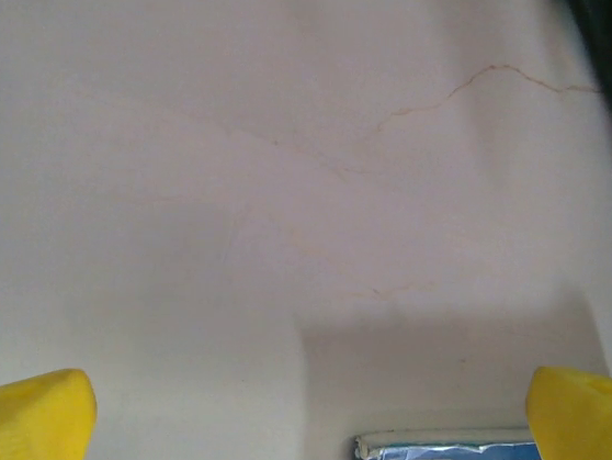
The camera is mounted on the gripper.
Estimate depth: the spot at [369, 114]. Use meters. Tell me briefly.
Looks like 0.175 metres.

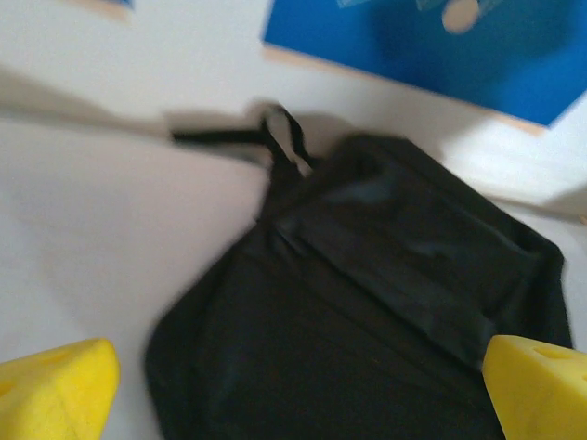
Estimate depth: the spot at [549, 187]. Use meters. Tell me briefly.
Looks like 0.612 metres.

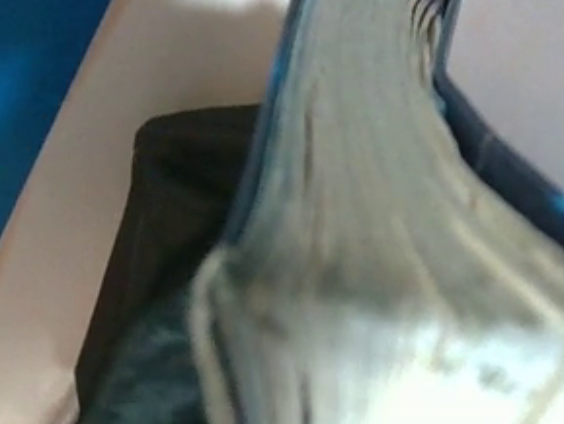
Estimate depth: the spot at [65, 262]. Use meters. Tell me briefly.
Looks like 0.719 metres.

